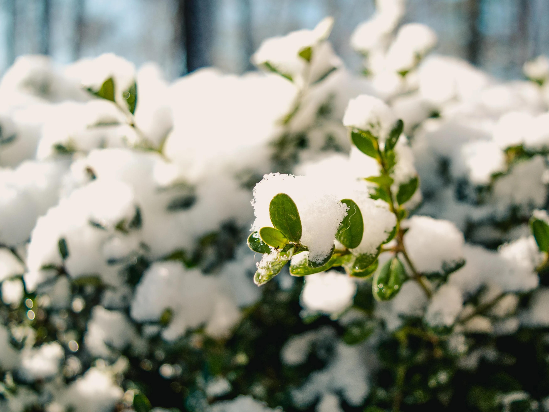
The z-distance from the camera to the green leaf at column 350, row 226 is 0.182 meters.
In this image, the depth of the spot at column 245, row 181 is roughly 0.337 meters.
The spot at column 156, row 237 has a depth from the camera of 0.320 meters.
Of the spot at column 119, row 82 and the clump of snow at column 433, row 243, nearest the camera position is the clump of snow at column 433, row 243.
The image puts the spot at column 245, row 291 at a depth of 0.307 meters.
